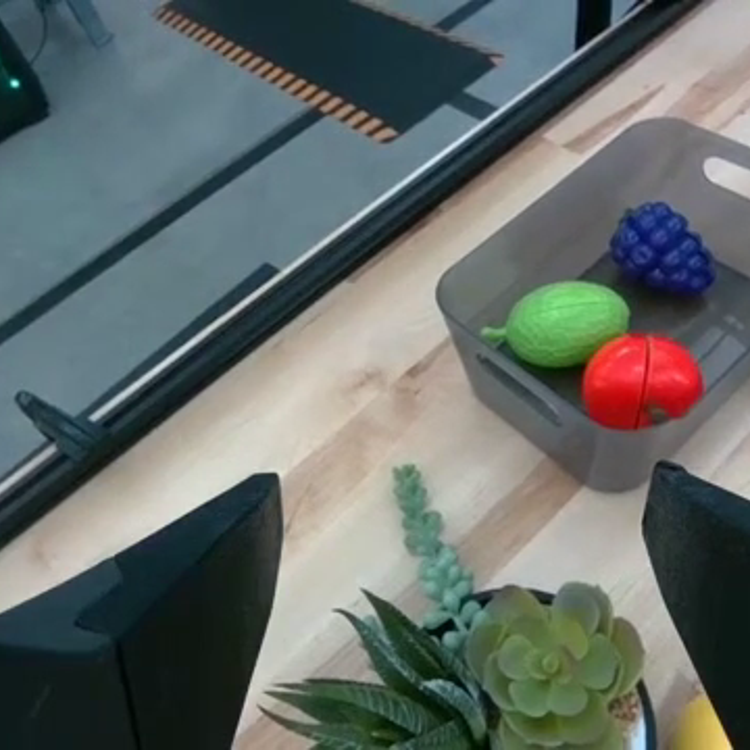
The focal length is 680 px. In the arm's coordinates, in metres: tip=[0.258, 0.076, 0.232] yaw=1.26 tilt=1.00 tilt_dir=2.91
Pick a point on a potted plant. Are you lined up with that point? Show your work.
Potted plant: at (507, 676)
Going straight down, the gripper lands at: (484, 707)
Error right in the picture: about 0.009 m
Error up in the picture: about 0.010 m
Picture right, in the arm's axes = (cos(yaw), sin(yaw)) = (cos(1.26), sin(1.26)) = (0.306, 0.952)
Picture up, in the arm's axes = (-sin(yaw), cos(yaw)) = (-0.952, 0.306)
Move = error right * picture right + error up * picture up = 0.009 * (0.306, 0.952) + 0.010 * (-0.952, 0.306) = (-0.007, 0.012) m
New position = tip + move = (0.258, 0.076) + (-0.007, 0.012) = (0.251, 0.088) m
Length of the move = sqrt((-0.007)^2 + 0.012^2) = 0.014 m
Lined up (within 0.02 m)? 0.014 < 0.02, so yes
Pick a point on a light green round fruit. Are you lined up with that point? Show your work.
Light green round fruit: at (571, 313)
Going straight down, the gripper lands at: (484, 707)
Error right in the picture: about 0.063 m
Error up in the picture: about 0.203 m
Picture right, in the arm's axes = (cos(yaw), sin(yaw)) = (cos(1.26), sin(1.26)) = (0.306, 0.952)
Picture up, in the arm's axes = (-sin(yaw), cos(yaw)) = (-0.952, 0.306)
Move = error right * picture right + error up * picture up = 0.063 * (0.306, 0.952) + 0.203 * (-0.952, 0.306) = (-0.174, 0.122) m
New position = tip + move = (0.258, 0.076) + (-0.174, 0.122) = (0.084, 0.198) m
Length of the move = sqrt((-0.174)^2 + 0.122^2) = 0.213 m
Lined up (within 0.02 m)? 0.213 >= 0.02, so no
